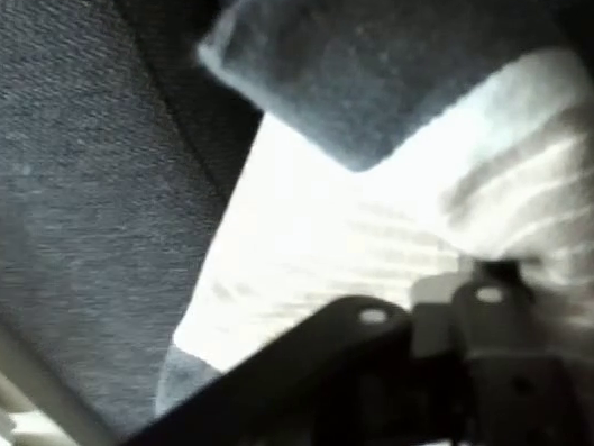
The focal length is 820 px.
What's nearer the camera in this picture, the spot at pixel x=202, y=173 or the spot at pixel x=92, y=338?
spot at pixel x=202, y=173
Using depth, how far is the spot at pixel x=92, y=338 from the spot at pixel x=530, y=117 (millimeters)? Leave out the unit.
351
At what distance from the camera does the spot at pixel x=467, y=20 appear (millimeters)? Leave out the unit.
138
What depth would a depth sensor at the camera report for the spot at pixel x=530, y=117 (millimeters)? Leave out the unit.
135
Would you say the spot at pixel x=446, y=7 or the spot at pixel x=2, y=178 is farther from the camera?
spot at pixel x=2, y=178
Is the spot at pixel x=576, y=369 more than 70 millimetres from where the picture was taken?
Yep
